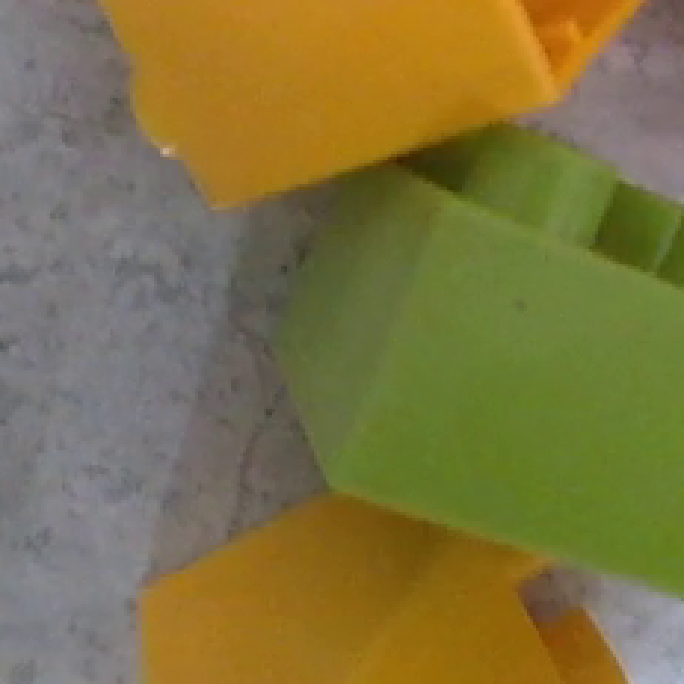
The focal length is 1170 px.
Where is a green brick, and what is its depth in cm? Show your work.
Pixel: (543, 359)
Edges: (506, 543), (626, 184)
Size in the image = sqrt((626 - 506)**2 + (543 - 184)**2) = 379 px
Actual size ~ 2.5 cm
Distance from the camera = focal length * actual size / size in the image = 1170 * 2.5 / 379 = 7.7 cm
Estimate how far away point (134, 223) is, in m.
0.096
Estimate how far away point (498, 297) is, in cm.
7.0
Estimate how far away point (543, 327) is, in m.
0.071
